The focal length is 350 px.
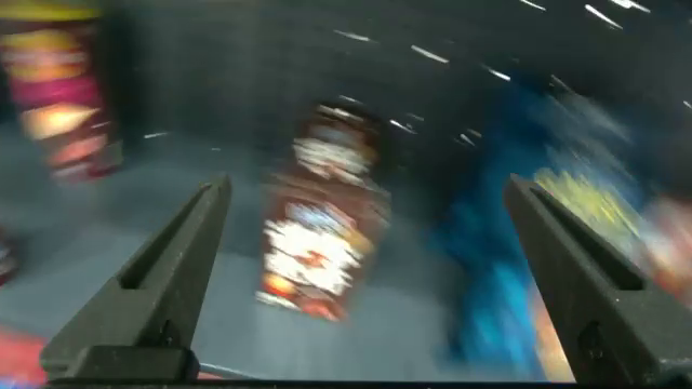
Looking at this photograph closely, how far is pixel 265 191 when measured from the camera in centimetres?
52.9

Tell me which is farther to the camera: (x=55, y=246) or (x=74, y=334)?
(x=55, y=246)

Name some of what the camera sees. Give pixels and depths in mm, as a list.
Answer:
- blurred brown biscuit box (324, 216): 294 mm

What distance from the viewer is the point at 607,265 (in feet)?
0.270

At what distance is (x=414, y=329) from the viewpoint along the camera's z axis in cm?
38.8

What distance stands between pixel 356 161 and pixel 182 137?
25.9cm

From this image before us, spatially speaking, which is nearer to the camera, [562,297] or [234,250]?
[562,297]

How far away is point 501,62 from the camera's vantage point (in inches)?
16.53

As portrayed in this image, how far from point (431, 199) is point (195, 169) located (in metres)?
0.359

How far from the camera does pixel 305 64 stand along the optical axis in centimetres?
43.7

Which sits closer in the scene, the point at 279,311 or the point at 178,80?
the point at 279,311

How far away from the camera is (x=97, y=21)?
391mm

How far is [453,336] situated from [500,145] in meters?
0.236

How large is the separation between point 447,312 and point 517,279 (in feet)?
0.351

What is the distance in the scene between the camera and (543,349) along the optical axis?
1.049ft

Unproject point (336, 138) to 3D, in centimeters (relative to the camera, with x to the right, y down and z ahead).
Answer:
(-1.0, -6.8, 43.7)

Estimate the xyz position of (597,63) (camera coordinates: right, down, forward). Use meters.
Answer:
(0.294, -0.152, 0.408)

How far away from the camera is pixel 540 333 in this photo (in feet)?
1.052
